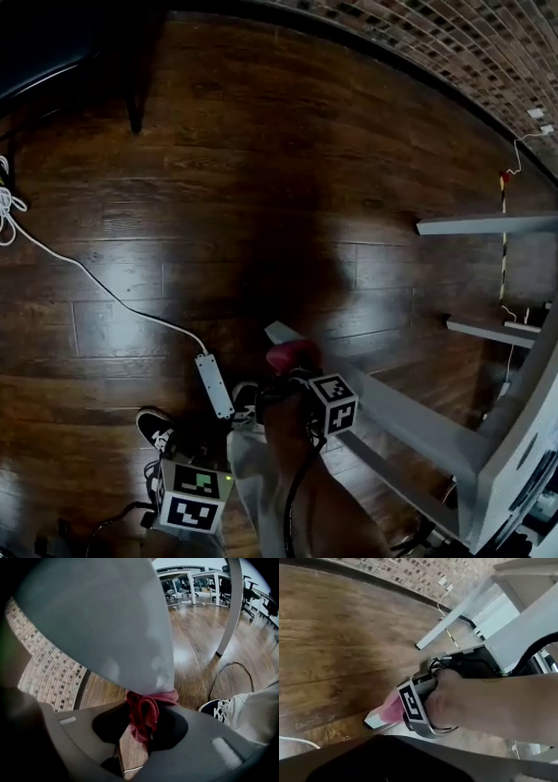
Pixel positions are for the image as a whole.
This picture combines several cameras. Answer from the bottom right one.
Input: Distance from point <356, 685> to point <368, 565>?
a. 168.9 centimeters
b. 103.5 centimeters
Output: b
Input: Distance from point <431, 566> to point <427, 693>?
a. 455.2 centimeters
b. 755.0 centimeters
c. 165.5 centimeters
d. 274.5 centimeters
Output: c
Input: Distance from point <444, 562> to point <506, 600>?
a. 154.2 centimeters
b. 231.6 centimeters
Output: b
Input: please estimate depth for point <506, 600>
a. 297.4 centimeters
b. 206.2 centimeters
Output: a
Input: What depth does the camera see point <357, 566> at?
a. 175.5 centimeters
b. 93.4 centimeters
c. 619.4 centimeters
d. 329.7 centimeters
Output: b
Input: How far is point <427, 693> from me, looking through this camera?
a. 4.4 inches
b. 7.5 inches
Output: b
